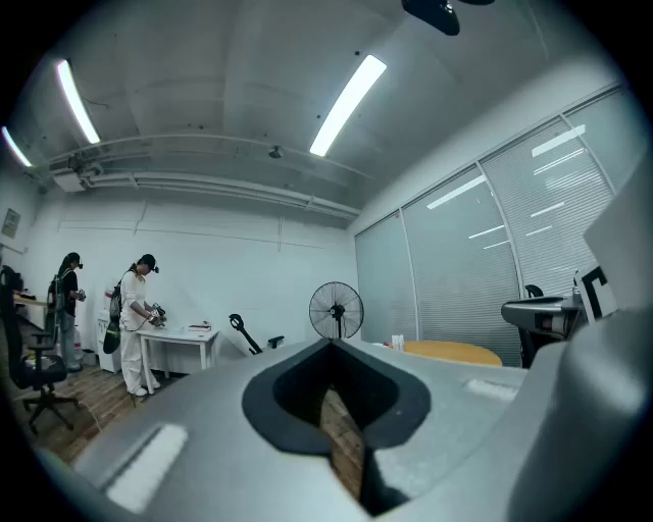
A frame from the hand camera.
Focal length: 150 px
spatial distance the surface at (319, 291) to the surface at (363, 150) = 2.31 metres
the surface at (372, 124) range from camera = 1.71 metres
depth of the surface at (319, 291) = 1.97 metres
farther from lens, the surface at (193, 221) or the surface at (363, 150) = the surface at (363, 150)
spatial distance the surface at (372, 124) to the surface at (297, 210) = 1.83 metres
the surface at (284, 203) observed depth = 2.21 metres
